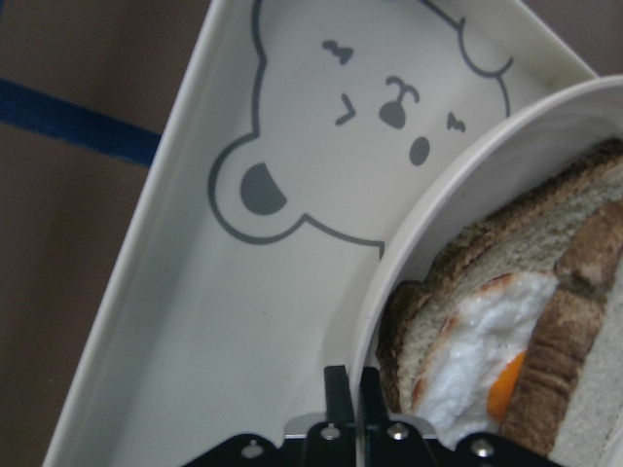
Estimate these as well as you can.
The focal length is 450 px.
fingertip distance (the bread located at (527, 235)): 3.6 inches.
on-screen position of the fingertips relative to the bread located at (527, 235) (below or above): Below.
